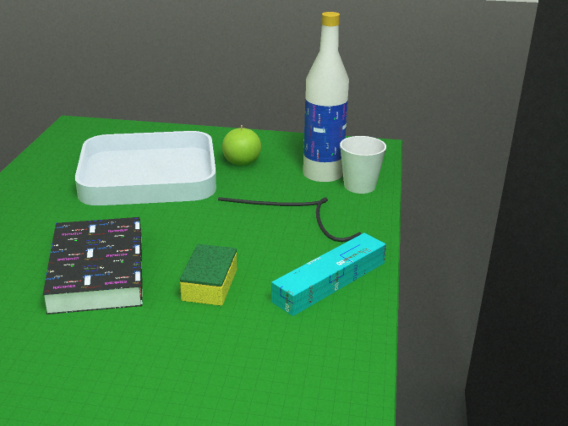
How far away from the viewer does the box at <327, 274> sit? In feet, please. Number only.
3.4
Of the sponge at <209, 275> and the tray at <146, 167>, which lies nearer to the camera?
sponge
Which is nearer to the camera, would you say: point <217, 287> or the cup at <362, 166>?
point <217, 287>
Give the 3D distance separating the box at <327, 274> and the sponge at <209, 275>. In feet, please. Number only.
0.5
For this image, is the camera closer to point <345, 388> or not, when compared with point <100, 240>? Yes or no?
Yes.
